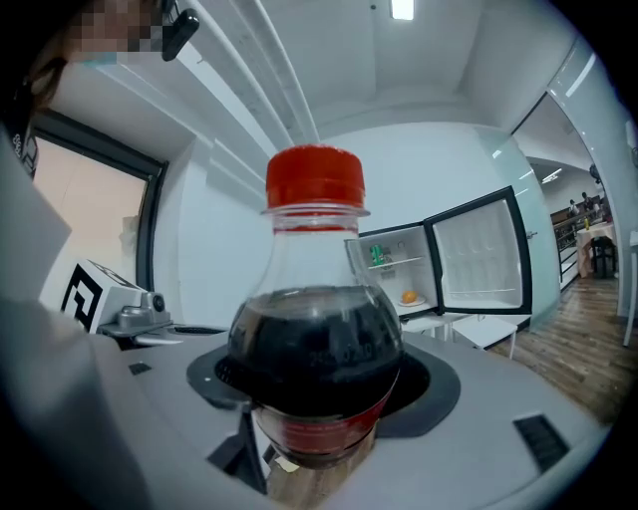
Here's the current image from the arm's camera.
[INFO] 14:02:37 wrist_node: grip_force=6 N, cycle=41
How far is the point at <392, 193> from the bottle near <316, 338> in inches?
54.3 inches
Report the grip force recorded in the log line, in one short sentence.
The recorded grip force is 6 N.
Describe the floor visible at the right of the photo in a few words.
Brown wood-look planks
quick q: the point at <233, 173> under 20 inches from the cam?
no
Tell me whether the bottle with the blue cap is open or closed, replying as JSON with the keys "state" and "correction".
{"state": "closed", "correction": "The bottle's cap is red, not blue."}
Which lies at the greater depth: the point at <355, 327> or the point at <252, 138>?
the point at <252, 138>
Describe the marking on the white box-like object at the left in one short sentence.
It has a bold, blocky black-and-white pattern like a square printed marker.
